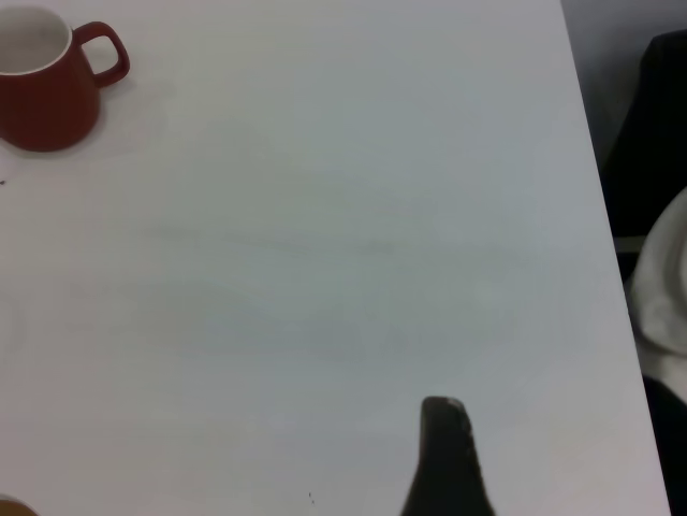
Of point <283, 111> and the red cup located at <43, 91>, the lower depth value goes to the red cup located at <43, 91>.
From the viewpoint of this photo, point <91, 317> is 49.2 centimeters away.
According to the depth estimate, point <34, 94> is 49.6 centimeters from the camera.
